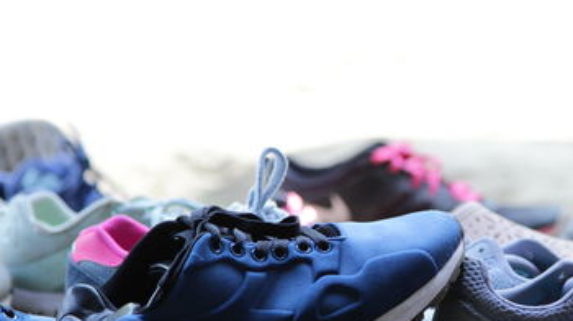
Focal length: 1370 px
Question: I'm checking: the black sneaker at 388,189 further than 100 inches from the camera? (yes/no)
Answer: no

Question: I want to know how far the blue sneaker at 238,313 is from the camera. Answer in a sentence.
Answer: I'd estimate 30.8 inches.

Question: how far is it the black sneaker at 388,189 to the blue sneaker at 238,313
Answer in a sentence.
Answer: I get 23.5 inches.

